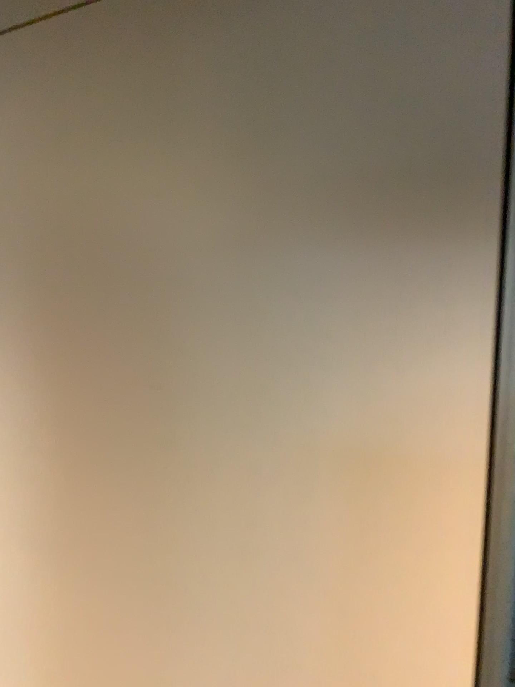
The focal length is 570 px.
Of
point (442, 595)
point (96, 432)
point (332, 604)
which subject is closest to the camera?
point (442, 595)

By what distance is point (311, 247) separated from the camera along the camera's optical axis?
773 mm

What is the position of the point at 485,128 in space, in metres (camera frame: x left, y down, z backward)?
(-0.26, -0.24, -0.65)

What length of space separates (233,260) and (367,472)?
35 cm

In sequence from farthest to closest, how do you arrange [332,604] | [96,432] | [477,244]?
1. [96,432]
2. [332,604]
3. [477,244]

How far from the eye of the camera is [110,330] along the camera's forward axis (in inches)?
38.5

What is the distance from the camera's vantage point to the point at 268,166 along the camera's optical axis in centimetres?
80

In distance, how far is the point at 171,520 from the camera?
0.93 metres

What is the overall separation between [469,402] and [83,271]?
2.22 feet

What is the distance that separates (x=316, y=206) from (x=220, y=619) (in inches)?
25.2

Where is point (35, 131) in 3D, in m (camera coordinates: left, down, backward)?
(0.41, -0.38, -1.05)

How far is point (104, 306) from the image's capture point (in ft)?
3.22

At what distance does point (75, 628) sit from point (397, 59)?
108 cm

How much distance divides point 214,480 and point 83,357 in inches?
13.3

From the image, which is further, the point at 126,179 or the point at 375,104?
the point at 126,179

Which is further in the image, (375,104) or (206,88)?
(206,88)

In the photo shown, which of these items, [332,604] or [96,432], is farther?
[96,432]

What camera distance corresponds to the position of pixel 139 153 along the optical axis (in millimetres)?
924

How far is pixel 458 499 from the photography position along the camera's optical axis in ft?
2.25

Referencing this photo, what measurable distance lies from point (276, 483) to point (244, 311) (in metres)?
0.25

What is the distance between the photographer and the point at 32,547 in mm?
1110

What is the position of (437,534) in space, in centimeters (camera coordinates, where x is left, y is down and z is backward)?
(-22, 24, -70)

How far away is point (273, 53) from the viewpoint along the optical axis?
31.1 inches
